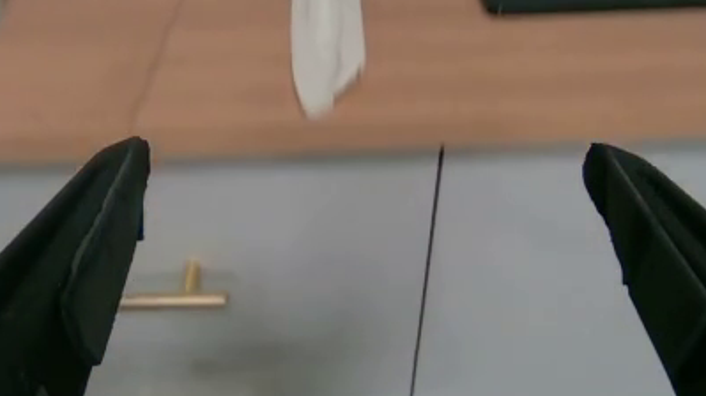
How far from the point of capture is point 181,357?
51.9 cm

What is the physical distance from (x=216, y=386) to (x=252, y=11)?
36.9cm

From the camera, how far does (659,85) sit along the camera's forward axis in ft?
0.999

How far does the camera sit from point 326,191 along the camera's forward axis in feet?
1.163

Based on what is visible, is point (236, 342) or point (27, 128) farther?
point (236, 342)

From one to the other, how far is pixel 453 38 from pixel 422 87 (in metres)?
0.046

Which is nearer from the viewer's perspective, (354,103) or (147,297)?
(354,103)

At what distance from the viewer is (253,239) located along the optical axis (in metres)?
0.392

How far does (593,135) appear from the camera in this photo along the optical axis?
0.294 meters

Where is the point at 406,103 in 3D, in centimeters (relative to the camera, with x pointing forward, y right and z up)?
(29.1, 2.6, 4.8)

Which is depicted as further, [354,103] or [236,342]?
[236,342]

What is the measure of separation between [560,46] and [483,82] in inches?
2.13

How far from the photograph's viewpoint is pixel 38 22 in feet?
1.151

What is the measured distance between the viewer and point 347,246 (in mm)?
397

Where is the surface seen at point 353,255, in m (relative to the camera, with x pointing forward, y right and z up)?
(0.405, -0.001, -0.039)

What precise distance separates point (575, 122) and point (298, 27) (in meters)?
0.147

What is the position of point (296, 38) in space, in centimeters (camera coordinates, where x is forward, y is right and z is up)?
(28.4, -2.9, 8.0)

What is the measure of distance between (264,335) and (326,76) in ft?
0.913

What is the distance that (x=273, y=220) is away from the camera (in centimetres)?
37.7

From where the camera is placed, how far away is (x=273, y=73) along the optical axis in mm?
311

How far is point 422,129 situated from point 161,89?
0.141 metres
